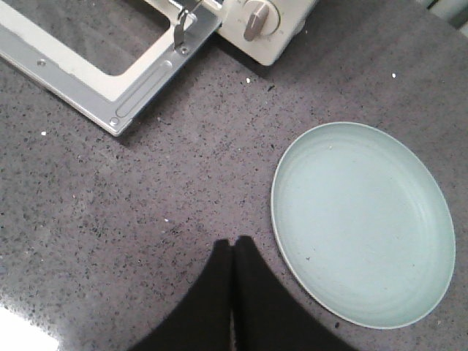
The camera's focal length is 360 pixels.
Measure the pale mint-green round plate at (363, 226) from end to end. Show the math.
Real size ≈ 20.0 cm
Opposite edges: (302, 134), (423, 316)
Apparent size = √((423 − 302)² + (316 − 134)²) = 219 px
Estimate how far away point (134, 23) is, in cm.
37.7
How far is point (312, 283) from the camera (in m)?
0.322
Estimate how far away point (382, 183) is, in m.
0.396
